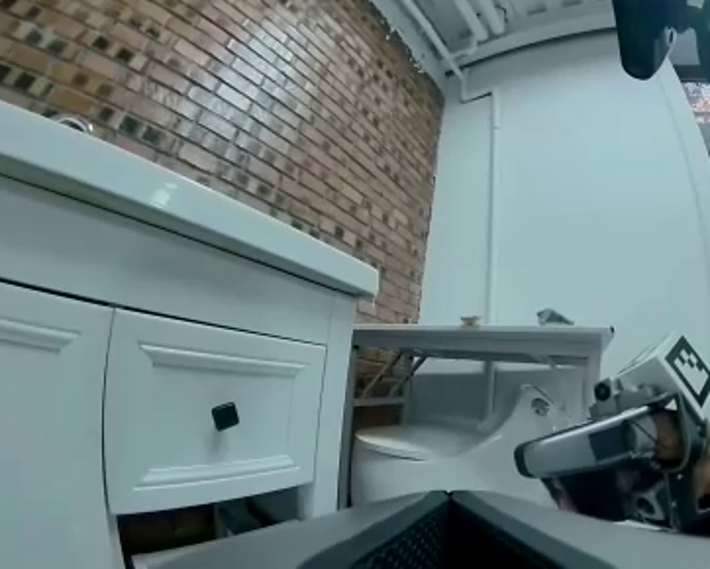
What is the distance between the camera and the point at (x=436, y=138)?
175.4 centimetres
In this picture, how far from the camera is the point at (x=597, y=258)?
99.1 centimetres
What depth does the camera see the point at (x=346, y=189) at?
119.3 centimetres
The point at (x=459, y=244) or the point at (x=534, y=518): which one is nearer the camera?
the point at (x=534, y=518)
Distance of the point at (x=459, y=244) relative to the point at (x=597, y=258)?
67.6 centimetres
Pick the farther one: the point at (x=644, y=393) or the point at (x=508, y=216).
the point at (x=508, y=216)
